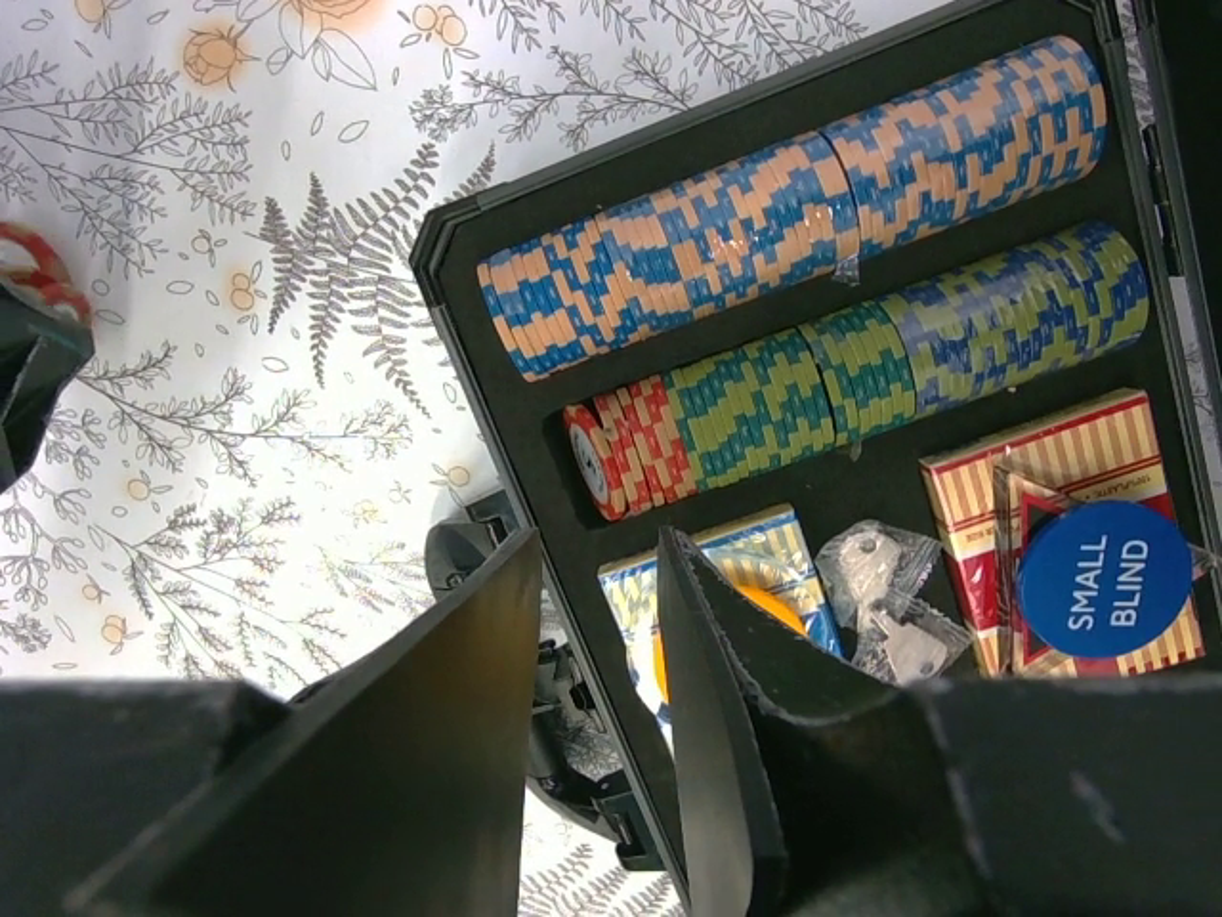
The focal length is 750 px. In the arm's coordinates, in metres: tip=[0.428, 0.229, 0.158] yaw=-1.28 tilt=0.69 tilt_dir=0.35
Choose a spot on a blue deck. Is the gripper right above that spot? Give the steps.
Blue deck: at (736, 558)
Spot straight below the gripper: (611, 470)
Offset right in the picture ~ 0.037 m
Offset up in the picture ~ -0.029 m
Picture right, in the arm's axes = (cos(yaw), sin(yaw)) = (cos(-1.28), sin(-1.28)) = (0.287, -0.958)
Picture up, in the arm's axes = (-sin(yaw), cos(yaw)) = (0.958, 0.287)
Move = offset right * picture right + offset up * picture up = 0.037 * (0.287, -0.958) + (-0.029) * (0.958, 0.287) = (-0.017, -0.044) m
New position = tip + move = (0.428, 0.229) + (-0.017, -0.044) = (0.411, 0.185) m
Distance to move = sqrt((-0.017)**2 + (-0.044)**2) = 0.047 m
Lined up (within 0.02 m)? 0.047 >= 0.02, so no
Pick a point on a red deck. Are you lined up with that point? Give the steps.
Red deck: at (984, 501)
Spot straight below the gripper: (611, 470)
Offset right in the picture ~ 0.113 m
Offset up in the picture ~ -0.011 m
Picture right, in the arm's axes = (cos(yaw), sin(yaw)) = (cos(-1.28), sin(-1.28)) = (0.287, -0.958)
Picture up, in the arm's axes = (-sin(yaw), cos(yaw)) = (0.958, 0.287)
Move = offset right * picture right + offset up * picture up = 0.113 * (0.287, -0.958) + (-0.011) * (0.958, 0.287) = (0.022, -0.111) m
New position = tip + move = (0.428, 0.229) + (0.022, -0.111) = (0.450, 0.118) m
Distance to move = sqrt(0.022**2 + (-0.111)**2) = 0.113 m
Lined up (within 0.02 m)? 0.113 >= 0.02, so no
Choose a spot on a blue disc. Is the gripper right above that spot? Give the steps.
Blue disc: at (1108, 575)
Spot straight below the gripper: (611, 470)
Offset right in the picture ~ 0.145 m
Offset up in the picture ~ -0.030 m
Picture right, in the arm's axes = (cos(yaw), sin(yaw)) = (cos(-1.28), sin(-1.28)) = (0.287, -0.958)
Picture up, in the arm's axes = (-sin(yaw), cos(yaw)) = (0.958, 0.287)
Move = offset right * picture right + offset up * picture up = 0.145 * (0.287, -0.958) + (-0.030) * (0.958, 0.287) = (0.013, -0.148) m
New position = tip + move = (0.428, 0.229) + (0.013, -0.148) = (0.441, 0.081) m
Distance to move = sqrt(0.013**2 + (-0.148)**2) = 0.149 m
Lined up (within 0.02 m)? 0.149 >= 0.02, so no
